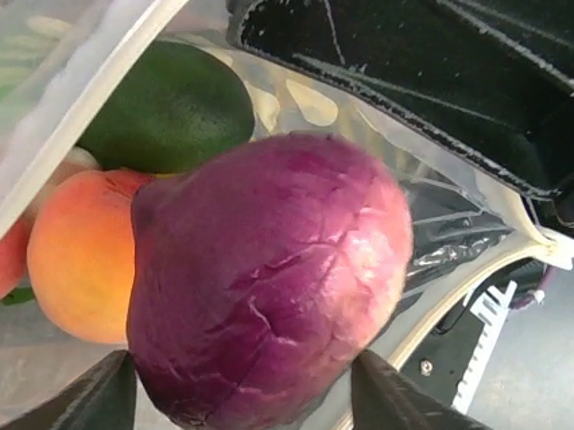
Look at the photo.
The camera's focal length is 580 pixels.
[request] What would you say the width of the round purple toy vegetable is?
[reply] 6.4 cm
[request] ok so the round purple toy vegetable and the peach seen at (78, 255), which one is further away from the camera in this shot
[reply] The peach
